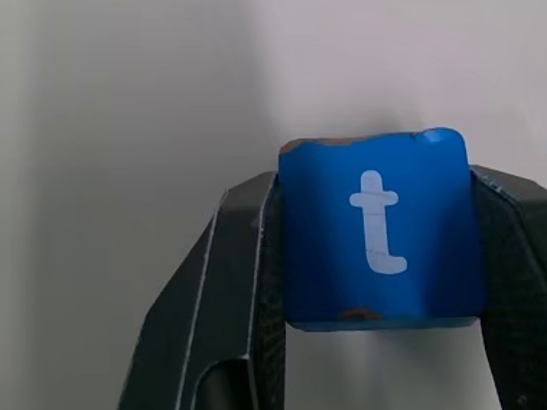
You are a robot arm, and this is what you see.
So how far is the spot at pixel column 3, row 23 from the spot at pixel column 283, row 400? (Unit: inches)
4 inches.
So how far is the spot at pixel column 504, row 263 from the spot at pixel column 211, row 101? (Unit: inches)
3 inches.
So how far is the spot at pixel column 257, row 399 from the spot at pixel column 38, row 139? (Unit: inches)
3 inches.
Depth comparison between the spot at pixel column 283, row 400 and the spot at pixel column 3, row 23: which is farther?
The spot at pixel column 3, row 23.
